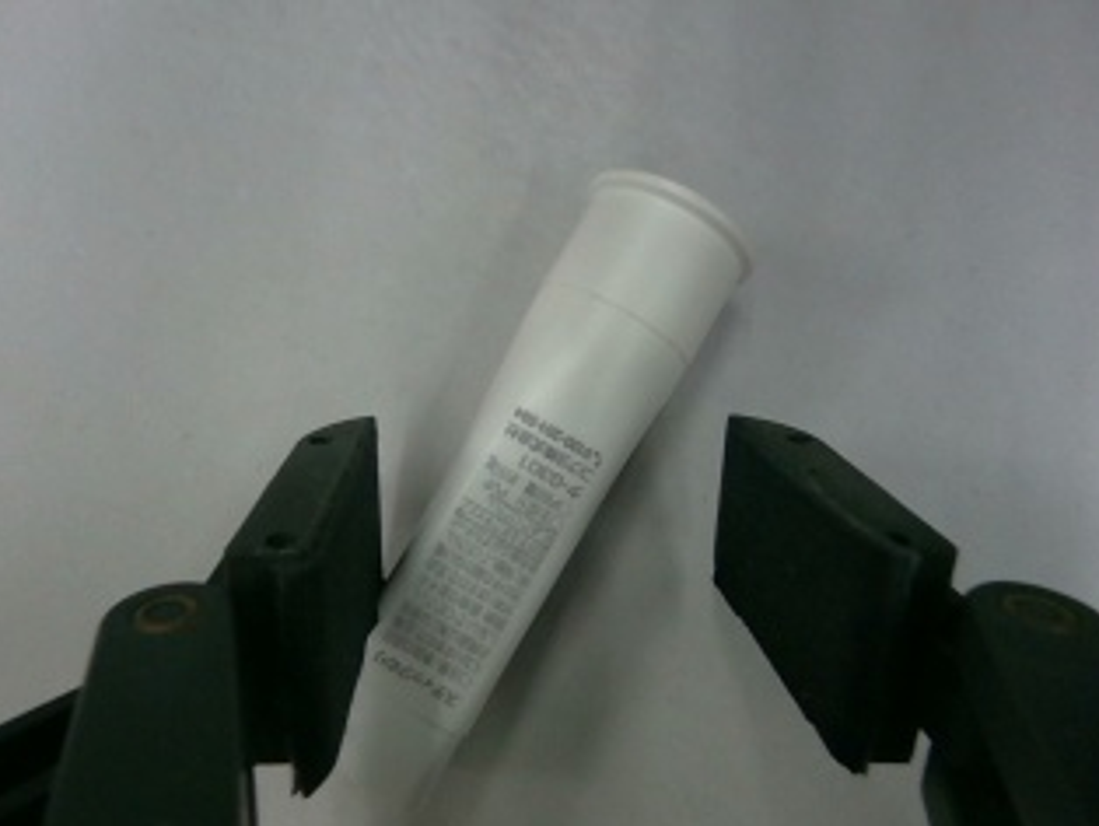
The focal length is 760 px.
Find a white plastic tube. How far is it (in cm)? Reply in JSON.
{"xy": [652, 267], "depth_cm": 10.6}
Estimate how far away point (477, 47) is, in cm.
13.8
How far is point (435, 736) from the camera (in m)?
0.098
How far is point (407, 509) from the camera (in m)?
0.128
